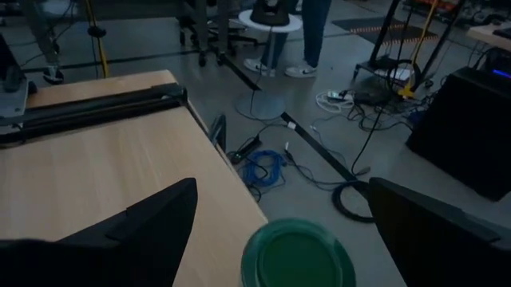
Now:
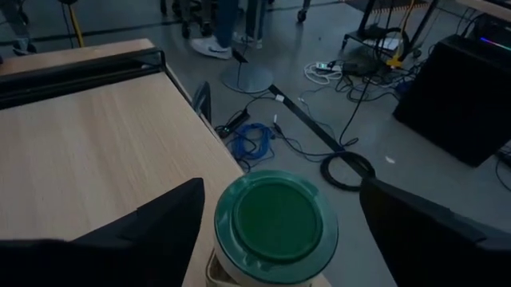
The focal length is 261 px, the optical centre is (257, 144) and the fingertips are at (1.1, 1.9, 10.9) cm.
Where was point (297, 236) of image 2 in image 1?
[317, 286]
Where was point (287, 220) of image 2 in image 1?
[306, 269]
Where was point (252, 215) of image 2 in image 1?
[274, 263]
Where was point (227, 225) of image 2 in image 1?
[251, 272]
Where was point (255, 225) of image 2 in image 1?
[277, 273]
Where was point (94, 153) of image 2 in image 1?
[118, 185]
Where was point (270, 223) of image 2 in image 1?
[291, 272]
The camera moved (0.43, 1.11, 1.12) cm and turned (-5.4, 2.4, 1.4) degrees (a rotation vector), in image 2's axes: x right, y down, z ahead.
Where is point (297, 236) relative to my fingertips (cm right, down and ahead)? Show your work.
Match in image 1: (317, 286)
Lens distortion: small, but the parallax is too slight for a reliable depth
Depth ≈ 9.0 cm
Right of the camera = (x - centre x) × depth / focal length = (297 - 257) × 9.0 / 261 = 1.4 cm
Down from the camera = (y - centre y) × depth / focal length = (236 - 144) × 9.0 / 261 = 3.2 cm
Offset = (right, down, depth) - fingertips = (1.4, 3.2, 9.0) - (1.1, 1.9, 10.9) = (0.3, 1.3, -1.9) cm
Would closing now pinch that exact spot? yes
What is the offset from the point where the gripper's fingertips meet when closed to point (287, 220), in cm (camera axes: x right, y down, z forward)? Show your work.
Match in image 1: (306, 269)
Lens distortion: small
Corrected for the turn = (306, 269) rotated by (5.4, -2.4, -1.4) degrees = (296, 238)
Parallax in y = 238 - 220 = 18 px
Pixels from centre = 238 - 144 = 94 px
Depth = (focal length × move down - pixels from centre × move ahead) / parallax = (261 × 1.11 - 94 × 1.12) / 18 = (289.71 - 105.28) / 18 = 184.43 / 18 = 10.2 cm
Right of the camera = (x - centre x) × depth / focal length = (287 - 257) × 10.2 / 261 = 1.2 cm
Down from the camera = (y - centre y) × depth / focal length = (220 - 144) × 10.2 / 261 = 3.0 cm
Offset = (right, down, depth) - fingertips = (1.2, 3.0, 10.2) - (1.1, 1.9, 10.9) = (0.1, 1.1, -0.7) cm
Would closing now pinch that exact spot? yes
